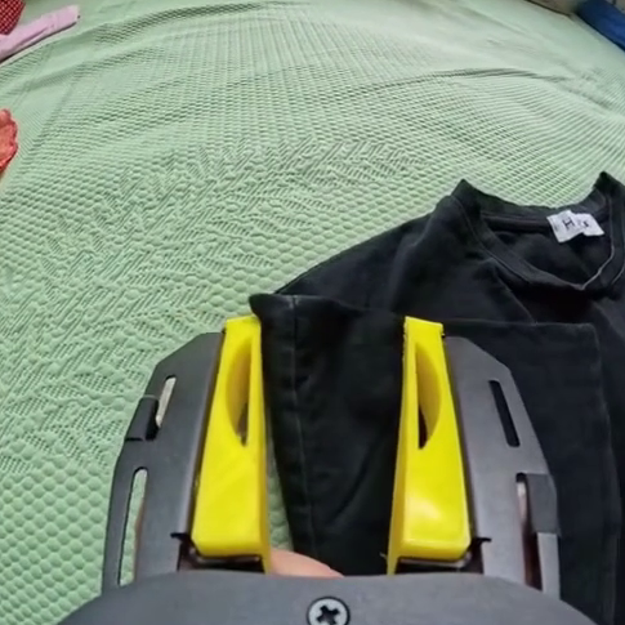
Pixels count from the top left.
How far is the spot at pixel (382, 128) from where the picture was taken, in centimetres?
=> 28.9 cm.
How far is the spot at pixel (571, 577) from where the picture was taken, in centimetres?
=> 13.4 cm.
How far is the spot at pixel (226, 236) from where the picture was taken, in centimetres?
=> 22.2 cm.
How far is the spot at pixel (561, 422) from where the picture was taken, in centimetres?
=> 17.4 cm.
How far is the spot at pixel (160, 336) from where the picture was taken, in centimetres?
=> 18.7 cm.
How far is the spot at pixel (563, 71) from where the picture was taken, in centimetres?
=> 51.6 cm.
